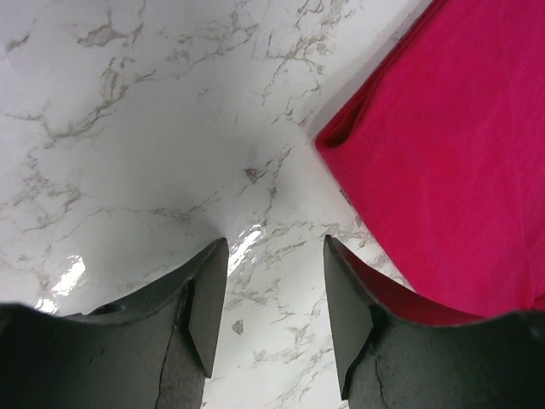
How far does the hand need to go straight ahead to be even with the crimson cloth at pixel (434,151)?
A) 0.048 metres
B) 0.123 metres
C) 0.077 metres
C)
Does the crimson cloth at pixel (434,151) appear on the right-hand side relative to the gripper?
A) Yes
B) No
A)
